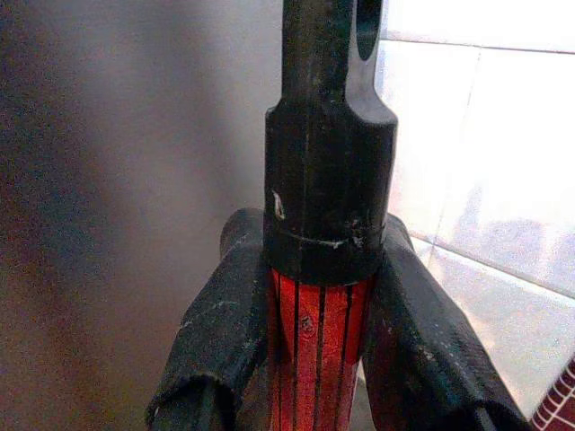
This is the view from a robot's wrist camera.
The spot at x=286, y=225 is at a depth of 6.6cm.
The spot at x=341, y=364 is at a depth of 8.0cm.
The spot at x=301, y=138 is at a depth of 6.0cm.
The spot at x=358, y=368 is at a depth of 8.3cm.
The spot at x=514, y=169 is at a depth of 34.5cm.
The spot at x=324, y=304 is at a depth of 7.0cm.
